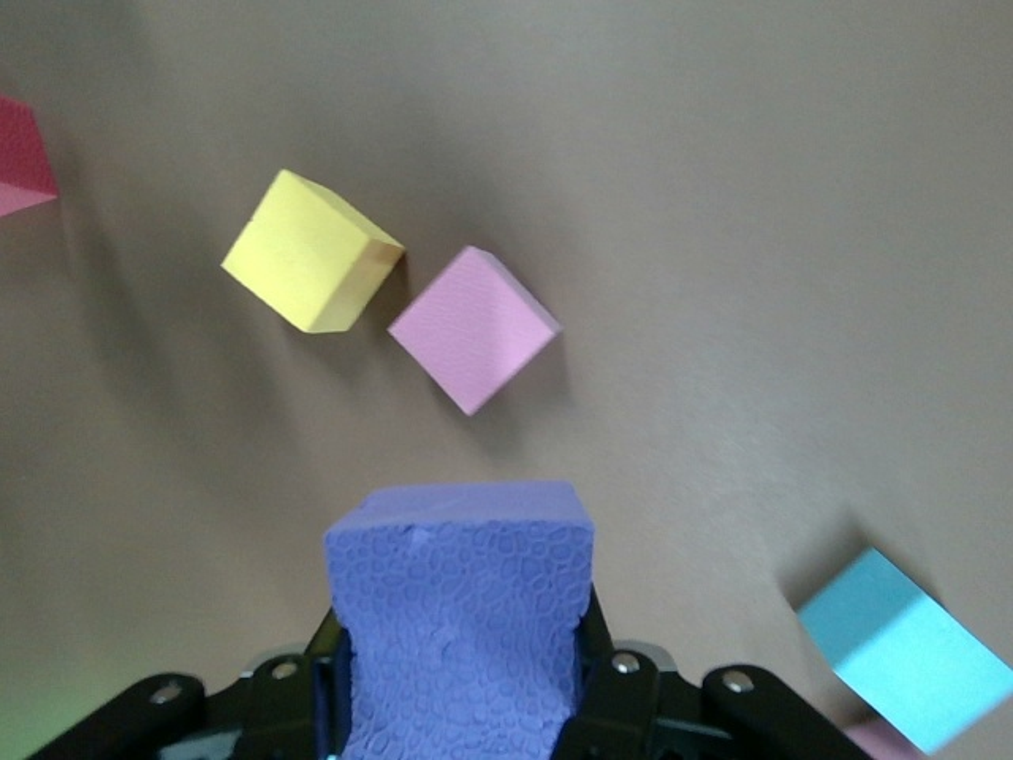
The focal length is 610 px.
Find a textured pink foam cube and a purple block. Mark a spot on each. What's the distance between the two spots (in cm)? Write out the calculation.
Textured pink foam cube: pixel (472, 328), depth: about 30.1 cm
Purple block: pixel (462, 581), depth: about 12.9 cm
Gap in the image plane: about 6.9 cm
Depth gap = 30.1 - 12.9 = 17.2 cm
Total distance = sqrt(gap in the image plane^2 + depth gap^2) = sqrt(6.9^2 + 17.2^2) = 18.5 cm
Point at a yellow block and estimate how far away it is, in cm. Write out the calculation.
Position in the image: (311, 257)
Opposite edges: (254, 216), (370, 299)
Apparent size = sqrt((370 - 254)^2 + (299 - 216)^2) = 143 px
Real size: about 7.6 cm
Distance from the camera = focal length * real size / apparent size = 610 * 7.6 / 143 = 32.4 cm
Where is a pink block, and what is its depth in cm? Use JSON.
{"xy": [877, 737], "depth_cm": 35.0}
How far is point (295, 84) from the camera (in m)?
0.363
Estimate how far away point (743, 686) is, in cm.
10.4
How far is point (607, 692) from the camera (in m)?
0.105
